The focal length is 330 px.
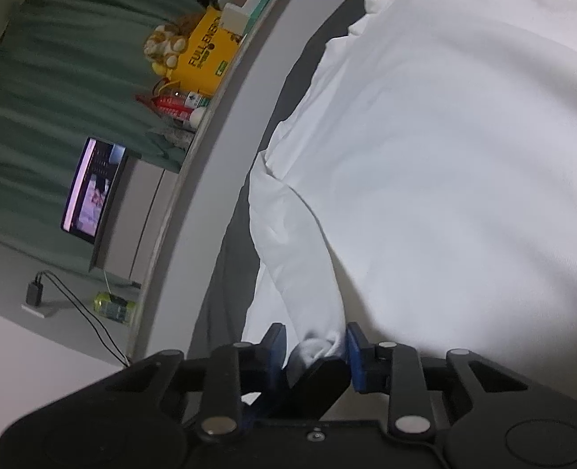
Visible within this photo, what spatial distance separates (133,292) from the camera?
2.715ft

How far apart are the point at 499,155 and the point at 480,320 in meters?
0.08

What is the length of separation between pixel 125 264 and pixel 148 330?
16.8 cm

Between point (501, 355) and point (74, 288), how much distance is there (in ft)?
4.24

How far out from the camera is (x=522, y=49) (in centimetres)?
11.9

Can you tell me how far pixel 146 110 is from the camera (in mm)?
1254

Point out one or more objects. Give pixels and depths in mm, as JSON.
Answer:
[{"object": "lit screen", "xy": [92, 189], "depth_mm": 848}]

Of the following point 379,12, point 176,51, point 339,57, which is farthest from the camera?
point 176,51

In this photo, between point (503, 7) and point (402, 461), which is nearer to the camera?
point (402, 461)

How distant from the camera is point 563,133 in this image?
0.09 meters

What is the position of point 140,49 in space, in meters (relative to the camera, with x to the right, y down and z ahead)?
(-0.690, -0.848, 1.225)

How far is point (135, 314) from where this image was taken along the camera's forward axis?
0.72m

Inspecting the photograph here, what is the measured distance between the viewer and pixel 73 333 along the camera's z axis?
0.76 meters

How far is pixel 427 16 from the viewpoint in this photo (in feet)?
0.72

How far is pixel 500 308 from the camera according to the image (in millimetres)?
105

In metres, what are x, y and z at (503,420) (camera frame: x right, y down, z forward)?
(0.042, 0.037, 0.047)

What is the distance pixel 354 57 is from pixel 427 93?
20.6cm

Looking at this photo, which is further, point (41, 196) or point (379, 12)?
point (41, 196)
